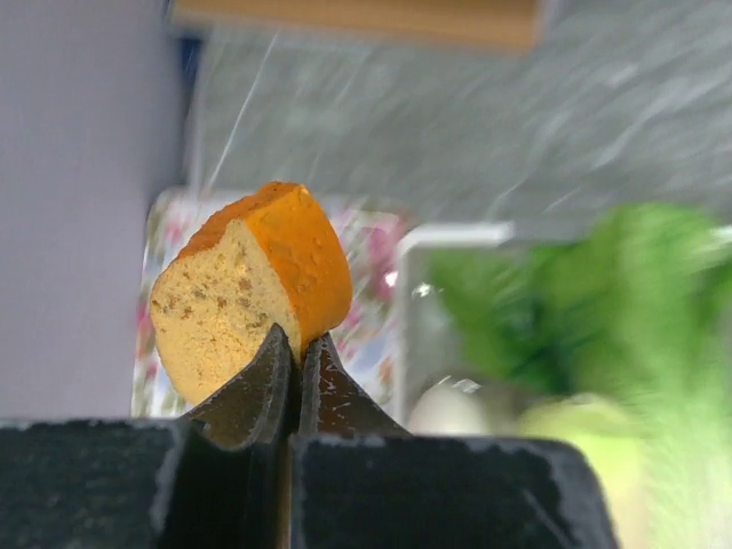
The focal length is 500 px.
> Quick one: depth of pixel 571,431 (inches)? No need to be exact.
9
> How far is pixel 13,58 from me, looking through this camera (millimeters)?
247
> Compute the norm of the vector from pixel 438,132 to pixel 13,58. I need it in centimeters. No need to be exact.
28
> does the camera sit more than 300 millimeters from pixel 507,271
nope
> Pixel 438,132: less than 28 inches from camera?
yep
